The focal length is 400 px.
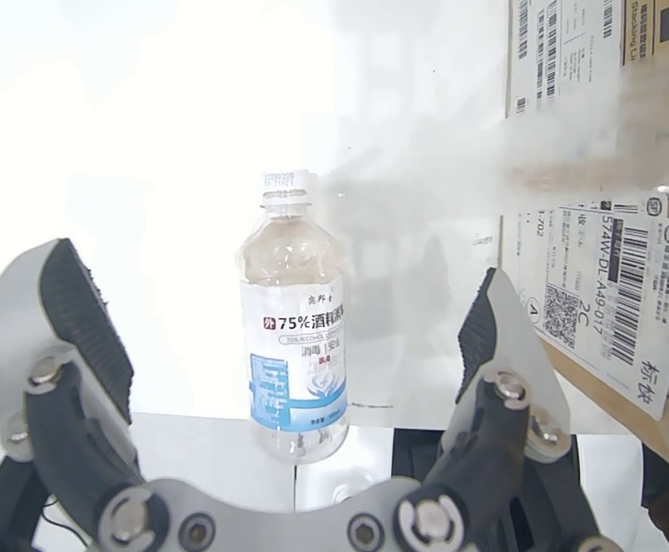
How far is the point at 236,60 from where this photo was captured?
0.804ft

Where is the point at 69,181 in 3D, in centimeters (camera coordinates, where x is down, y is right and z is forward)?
(-6.7, -18.7, 25.5)

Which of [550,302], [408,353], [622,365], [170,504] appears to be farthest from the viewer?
[408,353]

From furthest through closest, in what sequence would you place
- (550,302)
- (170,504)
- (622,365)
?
(550,302)
(622,365)
(170,504)

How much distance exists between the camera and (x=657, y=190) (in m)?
0.16

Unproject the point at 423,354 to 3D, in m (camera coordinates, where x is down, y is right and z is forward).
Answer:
(0.058, 0.065, 0.309)

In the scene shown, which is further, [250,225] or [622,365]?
[250,225]

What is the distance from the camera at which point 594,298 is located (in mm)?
202

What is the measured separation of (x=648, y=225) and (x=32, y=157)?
35.1cm

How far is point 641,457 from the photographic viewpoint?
707 millimetres

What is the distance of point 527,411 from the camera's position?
3.61 inches

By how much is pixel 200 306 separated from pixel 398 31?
23.2 centimetres

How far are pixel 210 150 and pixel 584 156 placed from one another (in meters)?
0.21

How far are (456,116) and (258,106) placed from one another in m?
0.13

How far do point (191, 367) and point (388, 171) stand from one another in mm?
206

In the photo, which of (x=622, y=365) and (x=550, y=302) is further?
(x=550, y=302)

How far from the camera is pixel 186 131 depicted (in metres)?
0.25

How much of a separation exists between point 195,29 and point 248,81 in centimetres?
4.7

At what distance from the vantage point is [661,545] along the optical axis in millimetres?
1099

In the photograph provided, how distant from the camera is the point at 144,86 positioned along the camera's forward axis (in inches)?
9.58

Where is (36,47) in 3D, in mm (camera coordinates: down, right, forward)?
(-153, -199, 229)

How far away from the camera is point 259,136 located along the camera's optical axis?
10.21 inches
